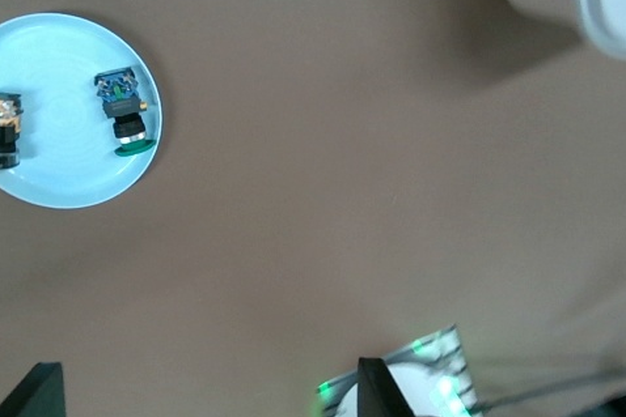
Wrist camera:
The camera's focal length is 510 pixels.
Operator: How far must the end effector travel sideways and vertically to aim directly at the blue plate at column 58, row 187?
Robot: Left 7.0 in, up 0.9 in
